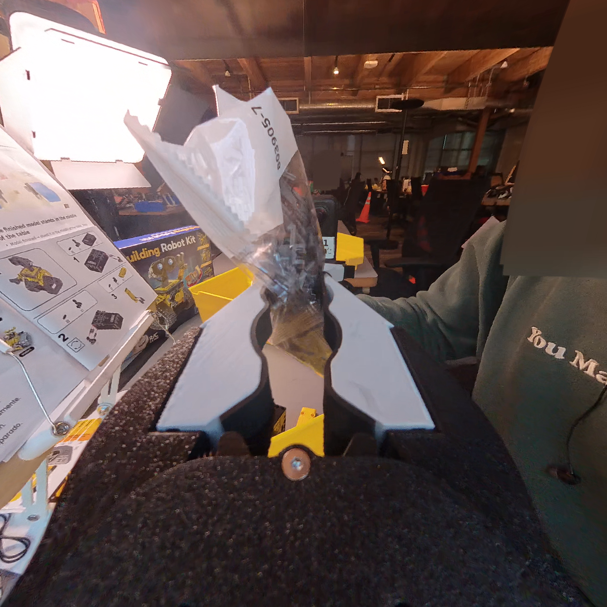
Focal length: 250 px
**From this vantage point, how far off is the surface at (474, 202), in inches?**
The camera is 44.2 inches from the surface at (474, 202).

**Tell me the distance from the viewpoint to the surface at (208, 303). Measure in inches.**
Roughly 23.6 inches from the viewpoint.

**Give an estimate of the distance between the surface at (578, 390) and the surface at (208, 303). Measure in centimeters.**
Roughly 60.3 centimeters in a straight line.

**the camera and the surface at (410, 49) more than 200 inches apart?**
Nope.

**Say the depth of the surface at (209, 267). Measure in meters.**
I'd say 0.708 meters.

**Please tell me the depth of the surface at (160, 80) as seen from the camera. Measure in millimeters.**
Depth: 477 millimeters.

